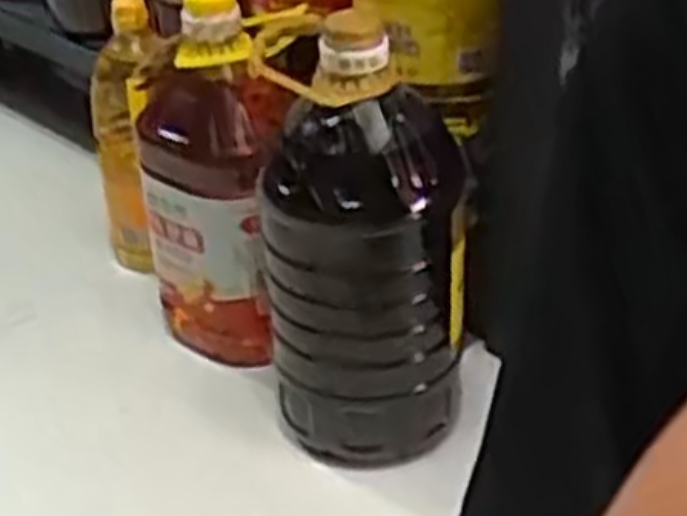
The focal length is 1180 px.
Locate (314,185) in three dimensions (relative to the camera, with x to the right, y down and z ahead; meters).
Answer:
(-0.021, -0.051, 0.824)

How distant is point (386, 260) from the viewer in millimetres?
827

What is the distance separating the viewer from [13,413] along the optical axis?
97.7 cm

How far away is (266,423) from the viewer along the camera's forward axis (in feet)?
3.114

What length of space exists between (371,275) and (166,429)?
0.241 m

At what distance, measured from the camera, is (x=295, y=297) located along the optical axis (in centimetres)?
84.4

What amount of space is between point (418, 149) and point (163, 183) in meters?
0.245

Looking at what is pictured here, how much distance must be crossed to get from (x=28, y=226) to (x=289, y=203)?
72.4cm

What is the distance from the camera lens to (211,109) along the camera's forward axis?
0.986 metres

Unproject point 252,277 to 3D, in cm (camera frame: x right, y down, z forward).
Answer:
(-7.8, 1.7, 99.6)

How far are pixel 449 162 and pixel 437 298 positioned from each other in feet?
0.331

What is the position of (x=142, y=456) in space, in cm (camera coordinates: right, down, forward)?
(-16.2, 15.9, 92.8)

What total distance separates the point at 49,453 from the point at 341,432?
239mm

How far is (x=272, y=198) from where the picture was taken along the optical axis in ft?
2.697

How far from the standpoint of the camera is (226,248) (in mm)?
988

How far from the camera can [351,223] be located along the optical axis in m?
0.810

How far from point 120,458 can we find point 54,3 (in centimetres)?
62.8

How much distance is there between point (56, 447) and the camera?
3.078 ft
